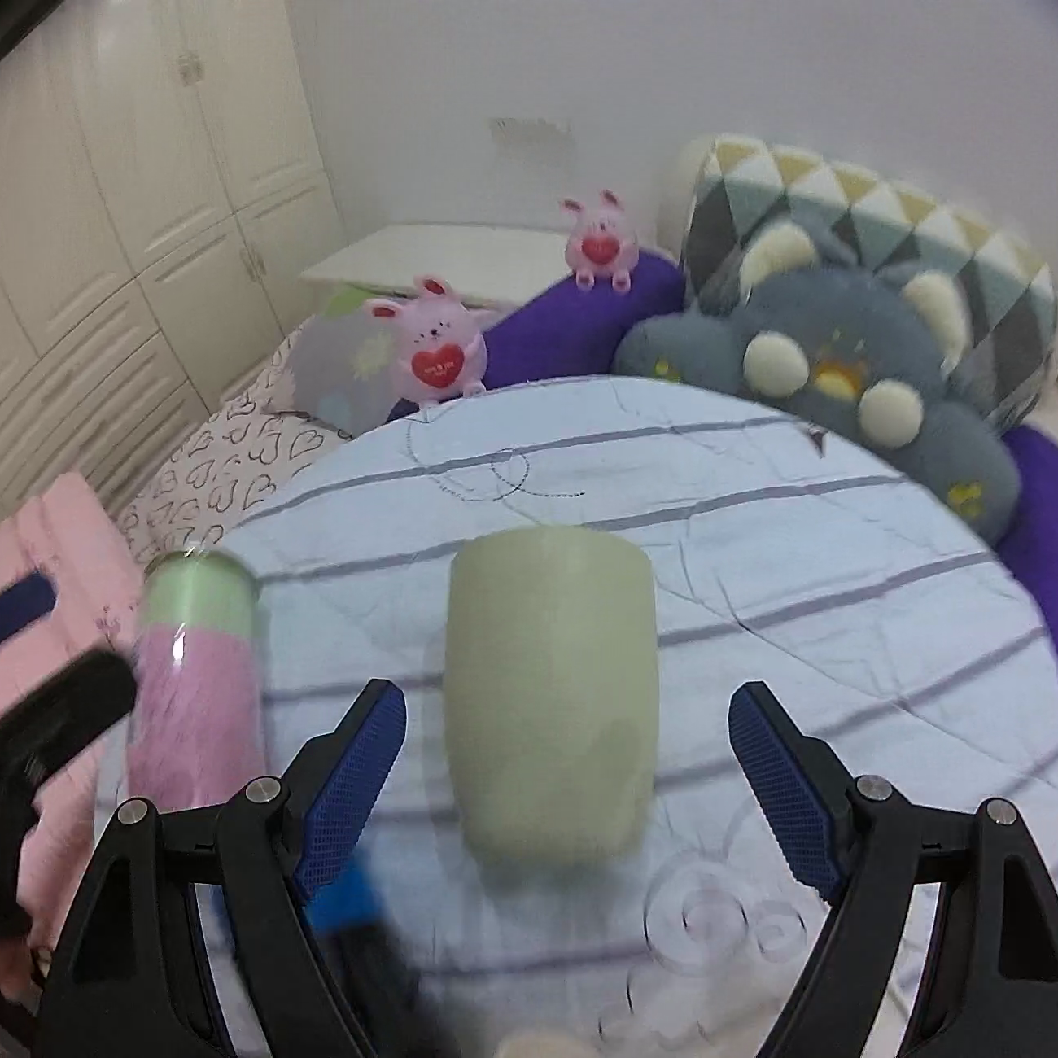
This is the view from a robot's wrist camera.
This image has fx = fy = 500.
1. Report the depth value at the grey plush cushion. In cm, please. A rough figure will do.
That's 59cm.
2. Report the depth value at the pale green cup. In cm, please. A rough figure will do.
That's 14cm.
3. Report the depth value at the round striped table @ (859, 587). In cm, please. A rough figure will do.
That's 22cm.
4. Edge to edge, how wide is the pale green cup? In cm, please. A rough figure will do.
I'd put it at 7cm.
